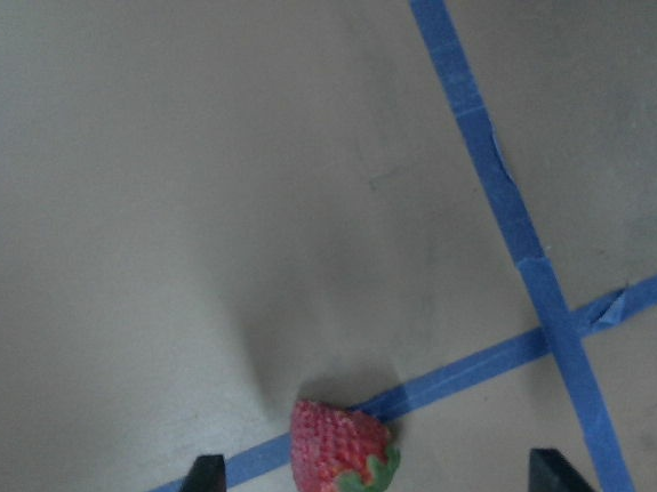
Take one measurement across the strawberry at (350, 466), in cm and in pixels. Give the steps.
Physical span ≈ 3.0 cm
Endpoints: (291, 454), (392, 475)
Span in pixels = sqrt((392 - 291)^2 + (475 - 454)^2) = 103 px
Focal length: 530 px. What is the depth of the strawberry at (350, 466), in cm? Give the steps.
Distance from the camera = focal length * physical span / span in pixels = 530 * 3.0 / 103 = 15.4 cm
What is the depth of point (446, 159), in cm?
16.5
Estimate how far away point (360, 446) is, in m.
0.149
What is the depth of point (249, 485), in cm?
17.8
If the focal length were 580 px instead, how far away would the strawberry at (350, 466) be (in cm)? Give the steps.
Distance from the camera = focal length * physical span / span in pixels = 580 * 3.0 / 103 = 16.9 cm
